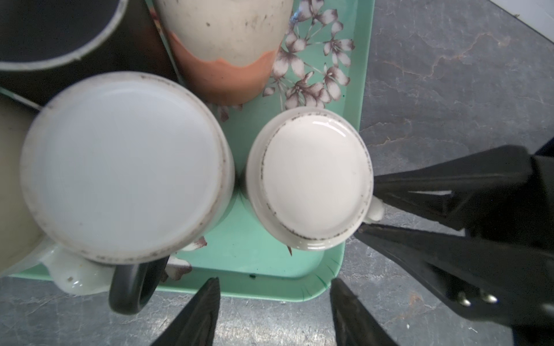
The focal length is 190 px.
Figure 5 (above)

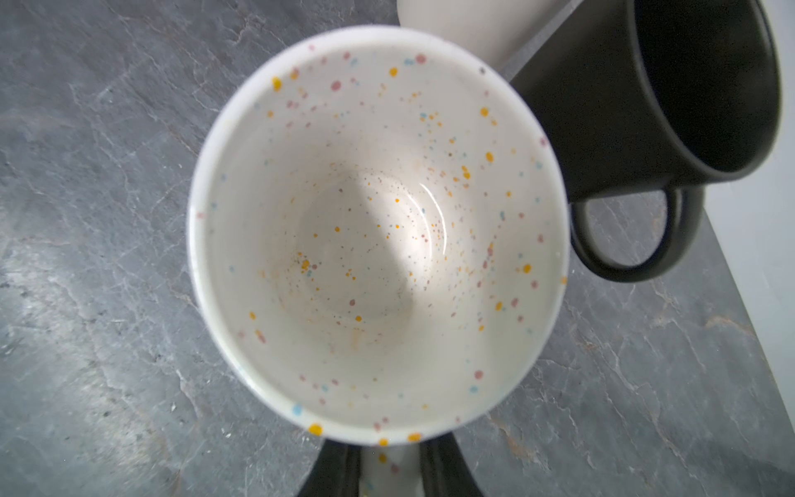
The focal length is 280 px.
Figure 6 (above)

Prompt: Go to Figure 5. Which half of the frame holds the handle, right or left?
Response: left

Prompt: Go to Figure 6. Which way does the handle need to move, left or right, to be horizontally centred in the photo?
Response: left

